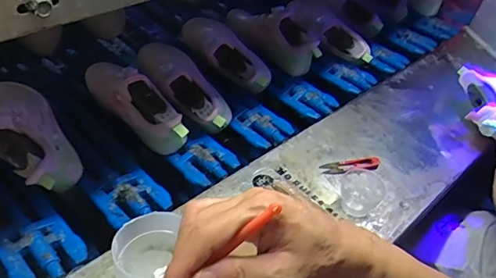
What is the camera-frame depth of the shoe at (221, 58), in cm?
91.5
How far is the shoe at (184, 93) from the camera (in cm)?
82.2
